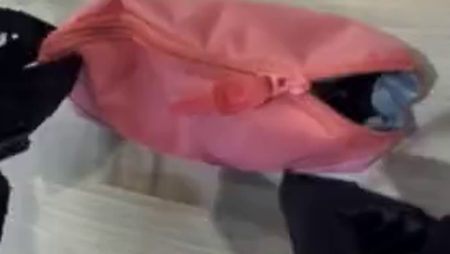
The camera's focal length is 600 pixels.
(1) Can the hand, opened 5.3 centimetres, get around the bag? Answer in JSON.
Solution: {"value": false}
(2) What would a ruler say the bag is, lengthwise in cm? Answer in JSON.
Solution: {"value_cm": 20.0}
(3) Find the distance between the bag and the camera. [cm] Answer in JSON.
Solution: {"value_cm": 28.9}
